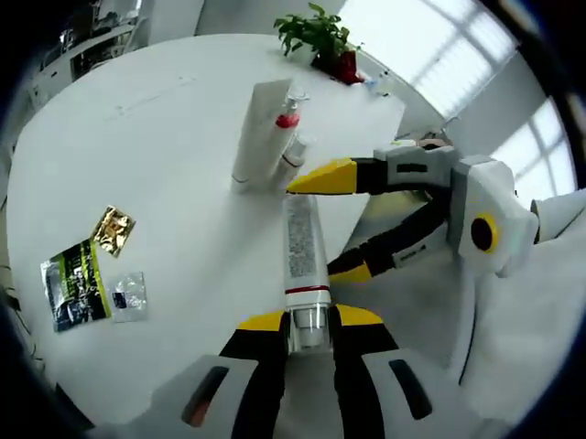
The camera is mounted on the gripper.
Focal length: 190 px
> How much distance separates the camera from pixel (329,326)? A rough figure will do. Reply in plain English.
Roughly 10 cm.
> What's the range from the camera to pixel (409,80)? A rough figure will do. Reply in plain English.
About 153 cm.
> What's the distance from my viewpoint to the white tube at pixel (300,249)? A rough figure will do. Reply in plain English.
I'd say 13 cm.
> How far do you reckon the white tube at pixel (300,249) is from pixel (420,175)? A rough figure will do. Reply in plain English.
Straight line: 10 cm.
> Tell me the distance between the camera and the counter at pixel (165,165). A rough figure will do. Reply in plain English.
About 27 cm from the camera.
> What's the spatial distance between pixel (409,80) and the counter at pixel (165,165)? A rough figure will do. Reply in plain English.
It comes to 250 cm.
